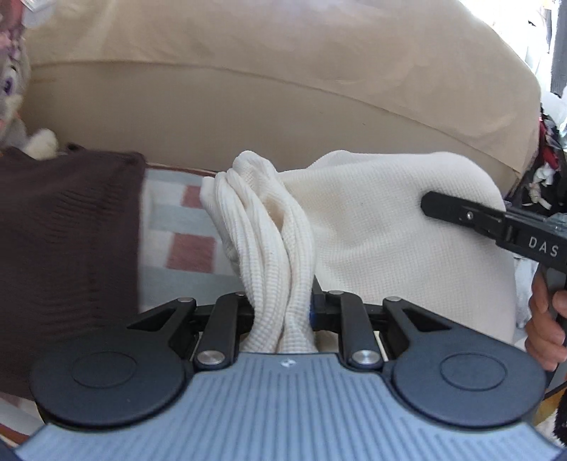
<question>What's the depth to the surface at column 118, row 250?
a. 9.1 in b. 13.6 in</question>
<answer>a.</answer>
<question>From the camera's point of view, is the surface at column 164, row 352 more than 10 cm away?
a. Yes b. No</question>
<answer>b.</answer>
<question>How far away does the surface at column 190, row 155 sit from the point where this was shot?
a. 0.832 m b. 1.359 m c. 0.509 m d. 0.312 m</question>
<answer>c.</answer>
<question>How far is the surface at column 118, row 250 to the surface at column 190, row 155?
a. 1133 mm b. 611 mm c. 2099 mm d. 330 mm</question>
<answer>d.</answer>
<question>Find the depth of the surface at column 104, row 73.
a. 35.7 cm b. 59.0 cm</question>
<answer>a.</answer>
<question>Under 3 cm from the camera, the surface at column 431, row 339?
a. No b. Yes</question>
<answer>a.</answer>
